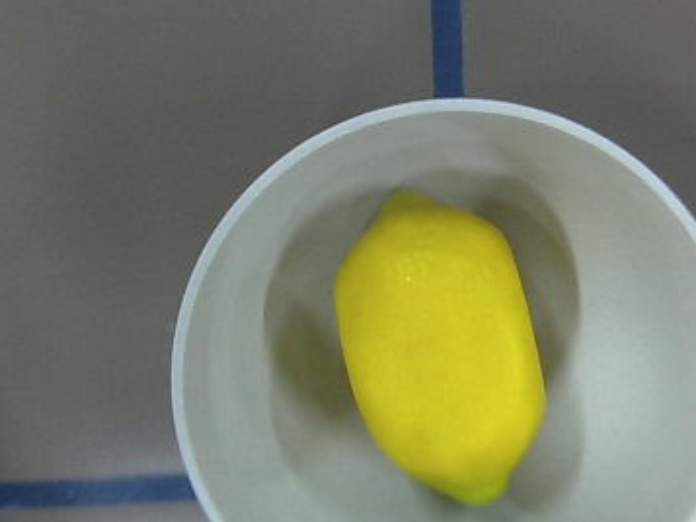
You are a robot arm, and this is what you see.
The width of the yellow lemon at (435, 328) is 5.9 centimetres.
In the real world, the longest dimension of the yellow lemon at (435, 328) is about 10.3 centimetres.
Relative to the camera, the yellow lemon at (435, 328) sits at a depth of 27.2 centimetres.
